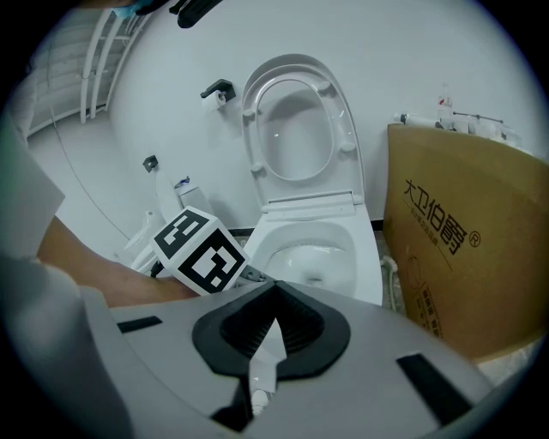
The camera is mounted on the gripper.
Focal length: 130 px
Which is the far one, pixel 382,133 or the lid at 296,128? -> Pixel 382,133
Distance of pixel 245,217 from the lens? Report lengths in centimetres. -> 109.1 centimetres
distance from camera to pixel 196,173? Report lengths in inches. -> 38.4 inches
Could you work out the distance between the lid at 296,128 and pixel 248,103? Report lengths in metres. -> 0.187 metres
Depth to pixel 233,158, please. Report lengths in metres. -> 0.803 metres
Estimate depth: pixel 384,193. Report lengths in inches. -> 25.0 inches
